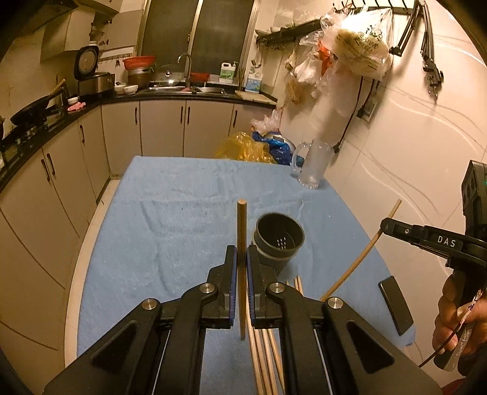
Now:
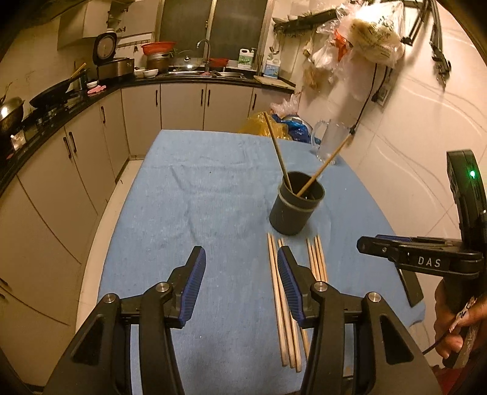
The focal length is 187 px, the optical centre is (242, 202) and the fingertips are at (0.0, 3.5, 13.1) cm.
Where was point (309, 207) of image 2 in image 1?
[286, 256]
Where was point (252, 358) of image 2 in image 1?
out of view
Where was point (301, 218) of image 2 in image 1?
[278, 265]
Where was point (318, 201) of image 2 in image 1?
[297, 251]
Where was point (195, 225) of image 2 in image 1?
[166, 273]
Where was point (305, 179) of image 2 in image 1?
[282, 221]
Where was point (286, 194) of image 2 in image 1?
[261, 244]
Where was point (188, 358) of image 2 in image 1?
out of view
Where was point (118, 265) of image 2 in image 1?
[92, 313]
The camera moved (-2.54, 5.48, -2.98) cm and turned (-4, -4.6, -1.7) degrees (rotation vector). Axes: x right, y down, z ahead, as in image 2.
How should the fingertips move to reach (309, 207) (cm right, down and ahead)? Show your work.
Match in image 1: (286, 256)
Lens distortion: small
With the camera's turn undone = (286, 256) rotated by (4, 4.6, 1.7) degrees = (300, 245)
Shift in y = 245 - 207 = 38 px
Pixels from centre = 245 - 202 = 43 px
Depth = (focal length * move down - pixels from centre * move ahead) / shift = (187 * 5.48 - 43 * (-2.98)) / 38 = (1024.76 - (-128.14)) / 38 = 1152.9 / 38 = 30.3 cm
Right of the camera ≈ 11.4 cm
Down from the camera ≈ 0.9 cm
Offset = (right, down, depth) - fingertips = (11.4, 0.9, 30.3) - (0.0, 3.5, 13.1) = (11.4, -2.6, 17.2) cm
Is that point where the fingertips would close? no
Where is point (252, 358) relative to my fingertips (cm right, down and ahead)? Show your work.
Match in image 1: out of view, so can't triangulate
Estimated depth ≈ 18.6 cm
Right of the camera ≈ 1.4 cm
Down from the camera ≈ 20.9 cm
Offset = (right, down, depth) - fingertips = (1.4, 20.9, 18.6) - (0.0, 3.5, 13.1) = (1.4, 17.4, 5.5) cm
Is that point where the fingertips would close? no
